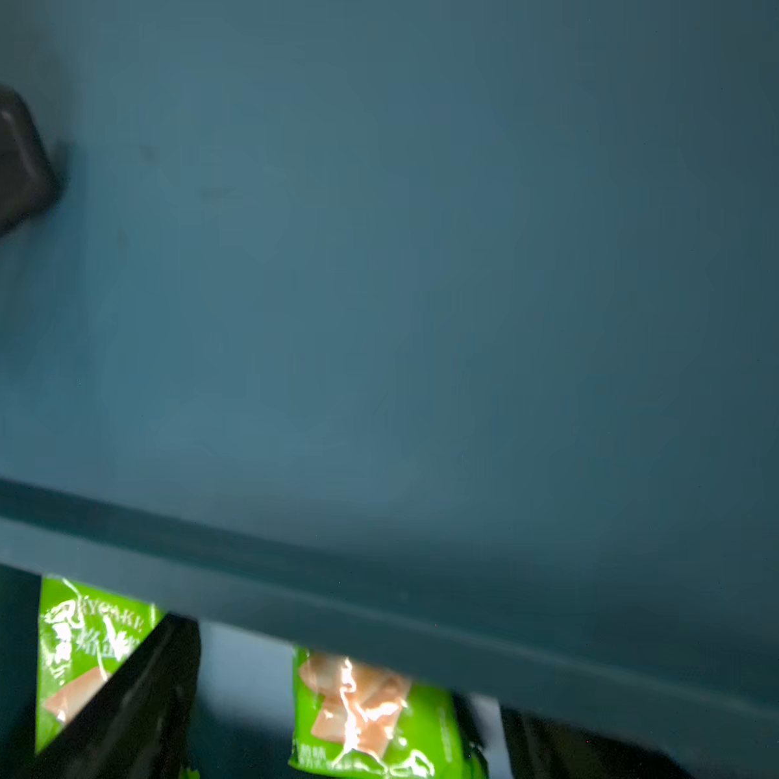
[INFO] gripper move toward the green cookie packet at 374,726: 0.3 inches to the right, 1.1 inches down, 0.1 inches back
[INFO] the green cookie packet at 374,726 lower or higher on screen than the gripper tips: lower
